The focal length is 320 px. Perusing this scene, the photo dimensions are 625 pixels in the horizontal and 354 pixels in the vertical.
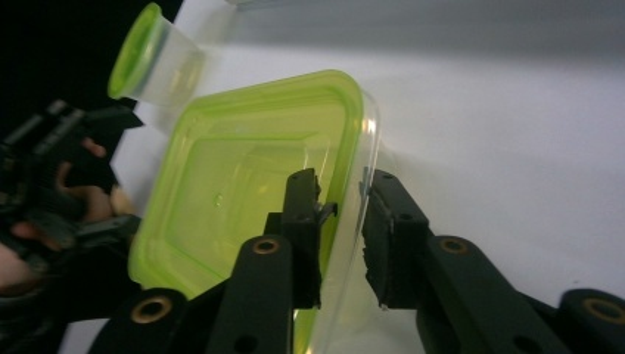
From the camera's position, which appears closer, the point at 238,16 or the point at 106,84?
the point at 238,16

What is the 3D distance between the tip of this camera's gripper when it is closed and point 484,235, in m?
0.05

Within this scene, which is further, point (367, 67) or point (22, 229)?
point (22, 229)

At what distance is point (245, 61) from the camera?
0.27 m

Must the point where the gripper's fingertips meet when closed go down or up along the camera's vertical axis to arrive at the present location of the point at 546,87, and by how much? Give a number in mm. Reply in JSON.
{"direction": "up", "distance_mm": 40}

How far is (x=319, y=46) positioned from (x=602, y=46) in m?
0.14

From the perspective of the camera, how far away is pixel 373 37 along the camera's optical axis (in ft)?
0.58

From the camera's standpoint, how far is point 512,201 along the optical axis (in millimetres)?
110

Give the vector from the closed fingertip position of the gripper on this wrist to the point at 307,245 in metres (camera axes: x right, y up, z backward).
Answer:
(-0.010, -0.008, 0.037)

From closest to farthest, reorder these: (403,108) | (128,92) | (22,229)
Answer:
(403,108), (22,229), (128,92)

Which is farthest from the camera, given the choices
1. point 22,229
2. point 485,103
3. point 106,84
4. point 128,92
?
point 106,84

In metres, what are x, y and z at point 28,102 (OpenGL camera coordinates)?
(-0.821, 0.219, -0.923)

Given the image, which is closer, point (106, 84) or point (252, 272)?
point (252, 272)

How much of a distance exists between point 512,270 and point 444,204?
0.03 metres

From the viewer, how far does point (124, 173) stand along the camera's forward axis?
401mm

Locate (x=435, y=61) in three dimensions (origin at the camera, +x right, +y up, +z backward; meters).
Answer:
(0.057, 0.053, -0.145)

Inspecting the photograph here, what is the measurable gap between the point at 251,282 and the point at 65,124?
291 mm

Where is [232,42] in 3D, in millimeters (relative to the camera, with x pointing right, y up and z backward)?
(-74, 128, -301)

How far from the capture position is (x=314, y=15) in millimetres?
220

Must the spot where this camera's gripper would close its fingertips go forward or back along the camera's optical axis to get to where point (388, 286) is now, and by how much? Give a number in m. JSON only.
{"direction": "back", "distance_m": 0.034}

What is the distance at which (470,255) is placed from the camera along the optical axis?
0.223ft

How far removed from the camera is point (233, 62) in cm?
28.7

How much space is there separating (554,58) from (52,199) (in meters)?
0.33

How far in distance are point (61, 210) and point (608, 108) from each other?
34.1cm

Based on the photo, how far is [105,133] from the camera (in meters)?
0.28

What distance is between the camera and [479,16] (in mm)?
136

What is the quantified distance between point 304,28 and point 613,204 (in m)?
0.20
